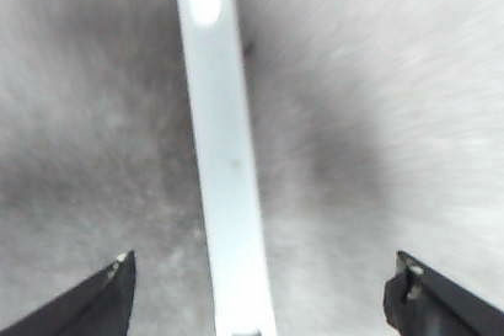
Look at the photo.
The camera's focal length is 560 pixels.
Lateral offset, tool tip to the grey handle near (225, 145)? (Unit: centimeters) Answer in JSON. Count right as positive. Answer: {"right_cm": -1.4}
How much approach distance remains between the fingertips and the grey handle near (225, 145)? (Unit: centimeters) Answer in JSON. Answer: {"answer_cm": 6.8}
